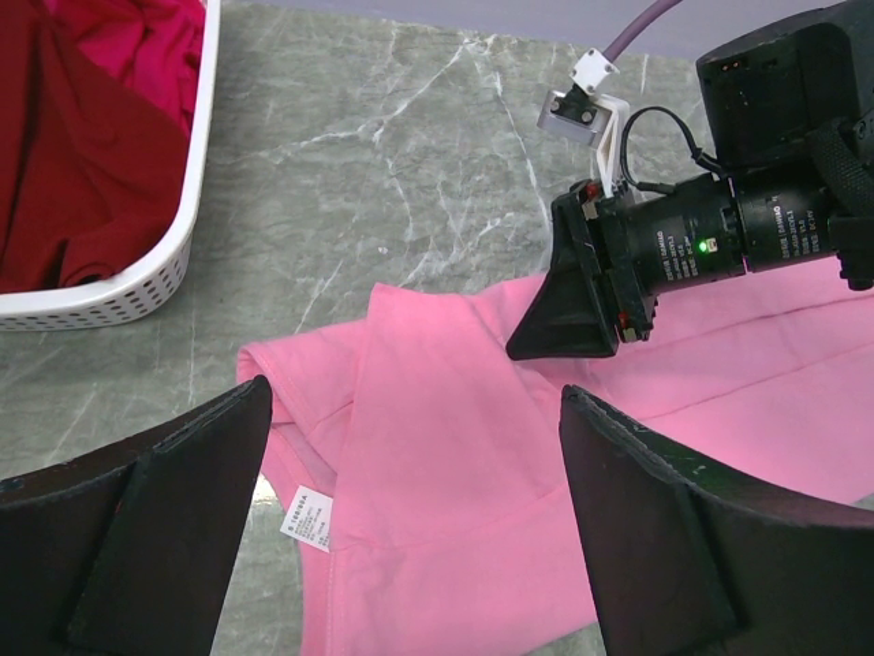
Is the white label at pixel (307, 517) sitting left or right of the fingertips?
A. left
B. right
A. left
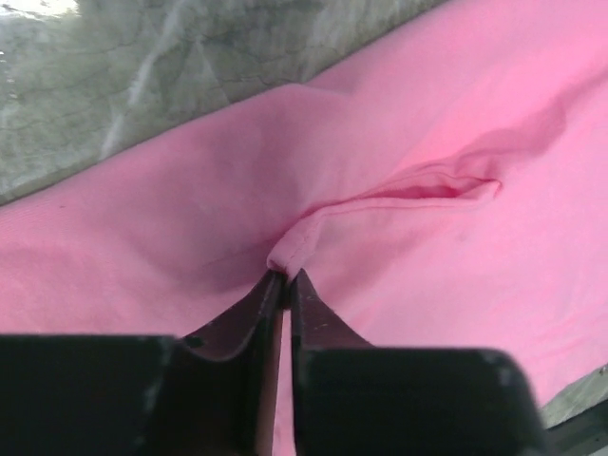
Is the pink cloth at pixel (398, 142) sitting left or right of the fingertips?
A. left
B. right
B. right
